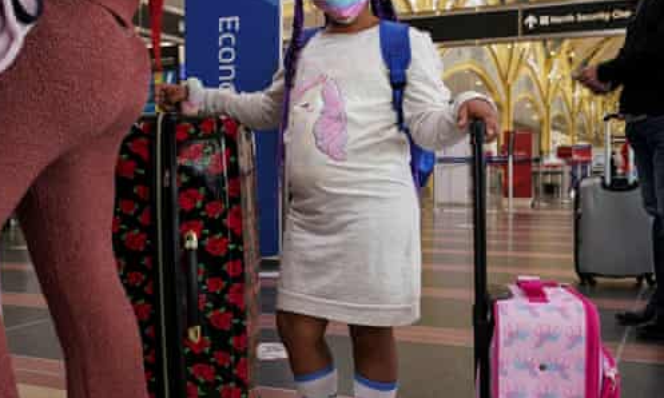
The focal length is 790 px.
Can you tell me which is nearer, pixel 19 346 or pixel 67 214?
pixel 67 214

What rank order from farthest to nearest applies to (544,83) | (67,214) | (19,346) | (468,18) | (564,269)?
(544,83), (468,18), (564,269), (19,346), (67,214)

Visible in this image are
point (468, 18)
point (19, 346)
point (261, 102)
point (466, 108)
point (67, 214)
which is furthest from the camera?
point (468, 18)

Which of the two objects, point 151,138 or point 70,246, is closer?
point 70,246

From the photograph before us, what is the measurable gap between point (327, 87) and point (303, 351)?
1.96 ft

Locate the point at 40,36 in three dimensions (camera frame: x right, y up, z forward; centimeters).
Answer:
(-44, 24, 115)

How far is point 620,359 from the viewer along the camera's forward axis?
3.11 metres

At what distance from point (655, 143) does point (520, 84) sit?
38959 mm

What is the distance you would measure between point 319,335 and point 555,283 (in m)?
0.53

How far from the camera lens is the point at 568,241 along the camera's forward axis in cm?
863

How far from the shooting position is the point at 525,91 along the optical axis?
4109 cm

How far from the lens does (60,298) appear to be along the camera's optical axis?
132cm

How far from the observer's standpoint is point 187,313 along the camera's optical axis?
5.58 feet

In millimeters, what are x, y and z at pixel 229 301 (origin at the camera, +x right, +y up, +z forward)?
(-228, -225, 1729)

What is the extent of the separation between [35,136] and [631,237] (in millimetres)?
4475

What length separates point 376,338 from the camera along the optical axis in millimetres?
1750

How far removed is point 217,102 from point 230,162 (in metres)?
0.33

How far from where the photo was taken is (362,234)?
5.61 ft

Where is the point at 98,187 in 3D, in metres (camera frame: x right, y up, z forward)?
(-0.41, 0.02, 1.34)

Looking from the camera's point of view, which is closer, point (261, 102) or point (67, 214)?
point (67, 214)

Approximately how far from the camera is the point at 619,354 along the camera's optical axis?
322 centimetres

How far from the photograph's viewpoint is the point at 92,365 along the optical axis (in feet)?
4.39

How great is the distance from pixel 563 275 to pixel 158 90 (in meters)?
4.17
